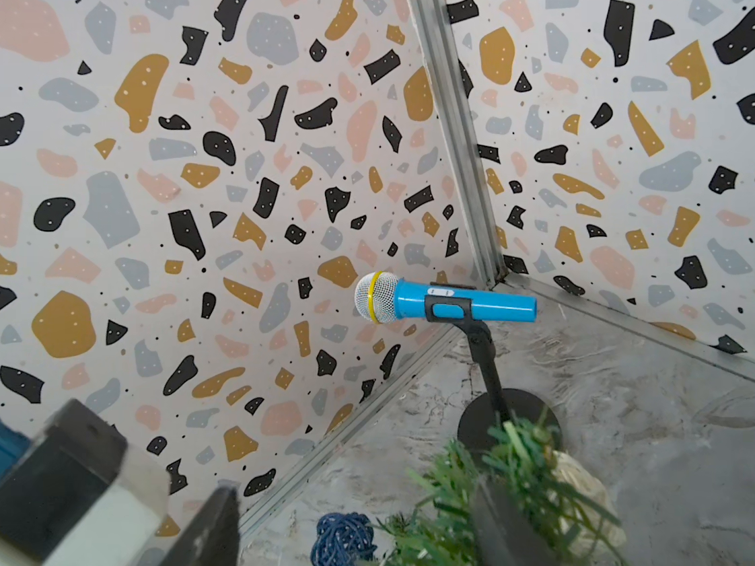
Prompt: What's the remaining forward stroke to the blue toy microphone at column 386, row 297?
a: 6.3 inches b: 12.7 inches
Response: b

Prompt: Would a move to the left bring the gripper in line with the blue toy microphone at column 386, row 297?
a: No b: Yes
Response: a

